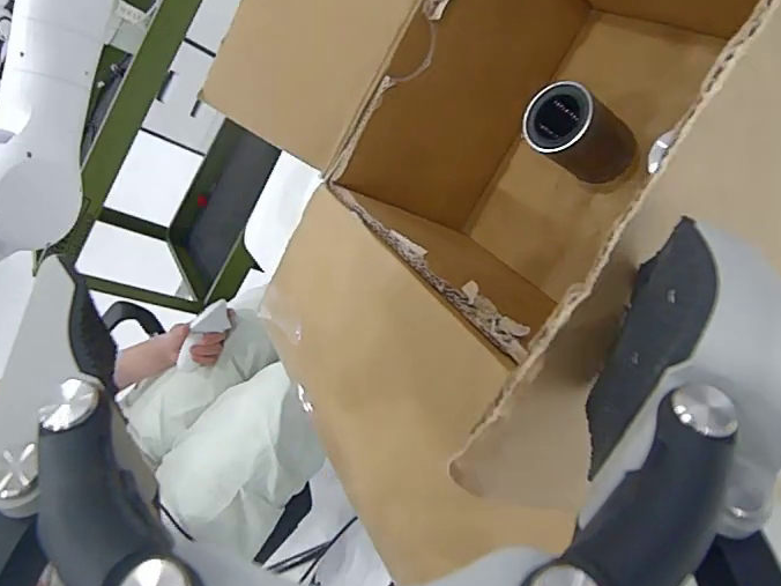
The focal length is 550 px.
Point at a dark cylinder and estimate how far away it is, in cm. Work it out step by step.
Position in the image: (582, 156)
Endpoints: (535, 97), (623, 174)
Size in the image = sqrt((623 - 535)**2 + (174 - 97)**2) = 117 px
Physical size ~ 8.7 cm
Depth = focal length * physical size / size in the image = 550 * 8.7 / 117 = 40.9 cm
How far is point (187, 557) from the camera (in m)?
0.062
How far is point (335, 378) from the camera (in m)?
0.333
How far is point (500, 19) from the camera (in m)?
0.412
